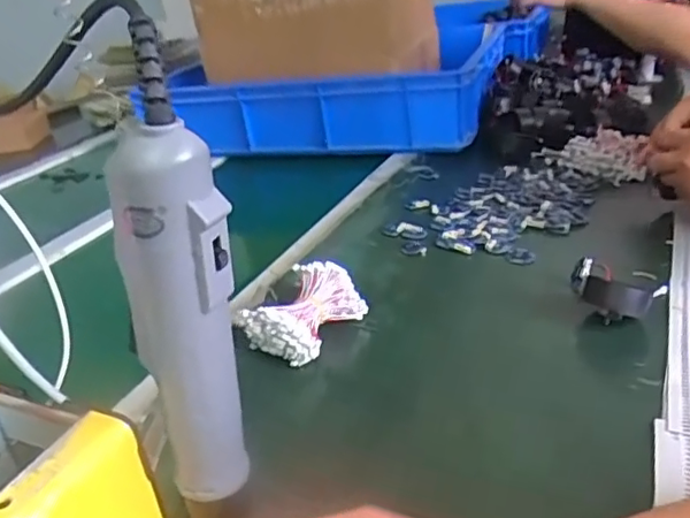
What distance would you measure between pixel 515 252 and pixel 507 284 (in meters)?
0.086

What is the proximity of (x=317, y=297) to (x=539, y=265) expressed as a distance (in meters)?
0.237

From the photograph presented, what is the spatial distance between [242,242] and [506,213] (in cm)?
58.5

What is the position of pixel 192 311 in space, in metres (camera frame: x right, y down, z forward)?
(-0.058, 0.020, 0.246)

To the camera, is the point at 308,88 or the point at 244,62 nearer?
the point at 308,88

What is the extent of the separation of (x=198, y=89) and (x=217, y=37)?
5.52 inches

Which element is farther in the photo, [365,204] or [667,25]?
[667,25]

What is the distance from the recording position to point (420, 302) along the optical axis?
604 mm

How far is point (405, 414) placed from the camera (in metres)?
0.486

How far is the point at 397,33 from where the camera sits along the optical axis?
1.059m

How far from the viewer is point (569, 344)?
53.8cm

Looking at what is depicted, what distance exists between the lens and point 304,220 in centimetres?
118.3

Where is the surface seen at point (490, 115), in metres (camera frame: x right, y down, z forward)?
(0.225, -0.221, 1.005)

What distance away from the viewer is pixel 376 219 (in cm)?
78.8

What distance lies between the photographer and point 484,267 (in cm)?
67.0

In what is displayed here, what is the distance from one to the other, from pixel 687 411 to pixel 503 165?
54.6 centimetres

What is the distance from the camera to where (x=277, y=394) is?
53.2 centimetres

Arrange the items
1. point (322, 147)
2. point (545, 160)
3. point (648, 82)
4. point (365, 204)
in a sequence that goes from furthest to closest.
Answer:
1. point (648, 82)
2. point (322, 147)
3. point (545, 160)
4. point (365, 204)

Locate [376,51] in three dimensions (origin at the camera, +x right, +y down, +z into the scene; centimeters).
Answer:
(5.4, -35.4, 111.0)

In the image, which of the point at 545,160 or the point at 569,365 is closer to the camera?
the point at 569,365

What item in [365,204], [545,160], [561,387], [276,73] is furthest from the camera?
[276,73]

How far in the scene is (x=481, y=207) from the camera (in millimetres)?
802

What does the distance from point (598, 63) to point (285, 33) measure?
2.149 feet
